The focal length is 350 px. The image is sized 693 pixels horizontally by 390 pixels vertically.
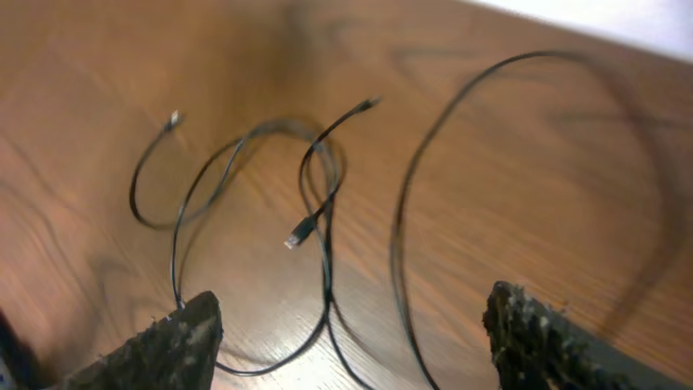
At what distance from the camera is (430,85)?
1.373 ft

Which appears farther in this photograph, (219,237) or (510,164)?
(219,237)

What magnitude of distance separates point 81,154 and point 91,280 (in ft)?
0.723

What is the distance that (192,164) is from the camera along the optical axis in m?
0.505

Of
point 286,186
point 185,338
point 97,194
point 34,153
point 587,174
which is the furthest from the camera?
point 34,153

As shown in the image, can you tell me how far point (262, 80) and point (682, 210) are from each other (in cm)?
49.3

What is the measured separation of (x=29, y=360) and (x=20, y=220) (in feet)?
0.774

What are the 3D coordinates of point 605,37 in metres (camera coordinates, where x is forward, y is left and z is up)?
(0.368, -0.278, 0.165)

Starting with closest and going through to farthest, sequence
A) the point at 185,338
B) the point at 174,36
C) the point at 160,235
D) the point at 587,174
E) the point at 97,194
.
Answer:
the point at 185,338 → the point at 587,174 → the point at 160,235 → the point at 97,194 → the point at 174,36

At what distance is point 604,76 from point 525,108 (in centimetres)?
8.1

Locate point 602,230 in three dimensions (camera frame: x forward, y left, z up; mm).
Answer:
(325, -242, -35)

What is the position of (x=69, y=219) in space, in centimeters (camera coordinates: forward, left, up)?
(55.8, 43.8, -4.2)

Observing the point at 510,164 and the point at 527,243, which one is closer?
the point at 527,243

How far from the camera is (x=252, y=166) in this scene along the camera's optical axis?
0.469m

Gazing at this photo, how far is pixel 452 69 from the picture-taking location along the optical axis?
415 mm

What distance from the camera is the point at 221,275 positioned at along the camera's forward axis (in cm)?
44.3

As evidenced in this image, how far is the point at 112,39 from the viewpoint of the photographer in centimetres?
64.4

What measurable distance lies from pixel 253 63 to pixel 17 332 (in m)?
0.542

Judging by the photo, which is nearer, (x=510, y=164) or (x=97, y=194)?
(x=510, y=164)

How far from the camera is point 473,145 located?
0.383m

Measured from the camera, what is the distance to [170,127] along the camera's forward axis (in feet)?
1.761

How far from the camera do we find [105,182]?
21.74 inches

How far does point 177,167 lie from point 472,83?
41.6 centimetres
